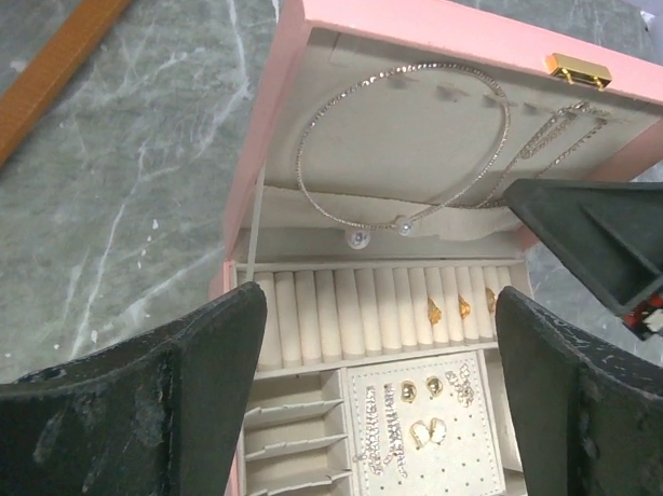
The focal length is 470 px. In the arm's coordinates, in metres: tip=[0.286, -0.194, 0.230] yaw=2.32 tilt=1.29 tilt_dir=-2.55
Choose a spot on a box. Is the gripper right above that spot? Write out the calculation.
Box: pixel (429, 101)
Where the gripper would land: (239, 357)
Gap right in the picture ≈ 0.030 m
Gap up in the picture ≈ 0.096 m
Picture right, in the arm's axes = (cos(yaw), sin(yaw)) = (cos(2.32), sin(2.32)) = (-0.681, 0.732)
Picture up, in the arm's axes = (-sin(yaw), cos(yaw)) = (-0.732, -0.681)
Move = gap right × picture right + gap up × picture up = 0.030 × (-0.681, 0.732) + 0.096 × (-0.732, -0.681) = (-0.091, -0.043) m
Goal = tip + move = (0.286, -0.194) + (-0.091, -0.043) = (0.195, -0.237) m
Distance to move = √((-0.091)² + (-0.043)²) = 0.101 m
Lined up (within 0.02 m)? 0.101 ≥ 0.02, so no
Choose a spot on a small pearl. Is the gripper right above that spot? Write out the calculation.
Small pearl: pixel (356, 236)
Where the gripper would land: (239, 357)
Gap right in the picture ≈ 0.042 m
Gap up in the picture ≈ 0.067 m
Picture right, in the arm's axes = (cos(yaw), sin(yaw)) = (cos(2.32), sin(2.32)) = (-0.681, 0.732)
Picture up, in the arm's axes = (-sin(yaw), cos(yaw)) = (-0.732, -0.681)
Move = gap right × picture right + gap up × picture up = 0.042 × (-0.681, 0.732) + 0.067 × (-0.732, -0.681) = (-0.078, -0.015) m
Goal = tip + move = (0.286, -0.194) + (-0.078, -0.015) = (0.208, -0.209) m
Distance to move = √((-0.078)² + (-0.015)²) = 0.079 m
Lined up (within 0.02 m)? 0.079 ≥ 0.02, so no
